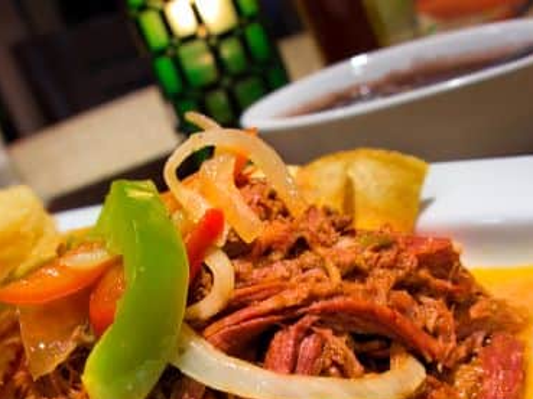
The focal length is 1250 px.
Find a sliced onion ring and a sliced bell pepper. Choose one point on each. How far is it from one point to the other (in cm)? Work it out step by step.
Sliced onion ring: at (293, 386), depth ≈ 29.7 cm
Sliced bell pepper: at (139, 302), depth ≈ 30.5 cm
Offset across the image ≈ 4.1 cm
Depth offset = 30.5 - 29.7 = 0.8 cm
Straight-line distance = sqrt(offset across the image^2 + depth offset^2) = sqrt(4.1^2 + 0.8^2) = 4.2 cm
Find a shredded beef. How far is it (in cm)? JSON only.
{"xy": [285, 331], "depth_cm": 31.1}
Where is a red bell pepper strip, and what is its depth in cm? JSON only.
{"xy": [58, 278], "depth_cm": 33.1}
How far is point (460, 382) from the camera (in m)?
0.32
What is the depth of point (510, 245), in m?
0.35
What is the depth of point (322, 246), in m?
0.33
